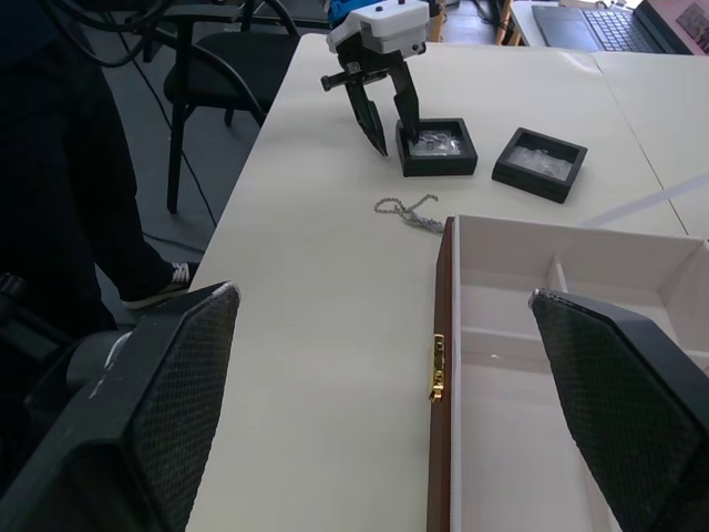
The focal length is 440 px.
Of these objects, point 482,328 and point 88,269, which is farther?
point 88,269

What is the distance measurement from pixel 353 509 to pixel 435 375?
83 mm

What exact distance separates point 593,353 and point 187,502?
76mm

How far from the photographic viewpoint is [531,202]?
390mm

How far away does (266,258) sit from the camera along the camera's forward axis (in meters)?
0.343

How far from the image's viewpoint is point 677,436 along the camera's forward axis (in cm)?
6.0

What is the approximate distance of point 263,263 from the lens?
0.340 m

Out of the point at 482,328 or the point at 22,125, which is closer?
the point at 482,328

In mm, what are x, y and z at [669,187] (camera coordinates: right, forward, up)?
(296, 402, 70)

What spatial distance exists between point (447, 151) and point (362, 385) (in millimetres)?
252

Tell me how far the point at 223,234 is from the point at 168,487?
1.018ft

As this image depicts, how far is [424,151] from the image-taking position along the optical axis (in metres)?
0.419

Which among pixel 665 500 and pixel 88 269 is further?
pixel 88 269

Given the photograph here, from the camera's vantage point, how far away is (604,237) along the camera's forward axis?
0.290 meters

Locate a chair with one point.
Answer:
(223, 67)

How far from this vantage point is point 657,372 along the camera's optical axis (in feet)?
0.211

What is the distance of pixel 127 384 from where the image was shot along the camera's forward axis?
0.199ft

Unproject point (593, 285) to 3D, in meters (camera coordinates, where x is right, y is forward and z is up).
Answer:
(0.177, 0.319, -0.017)
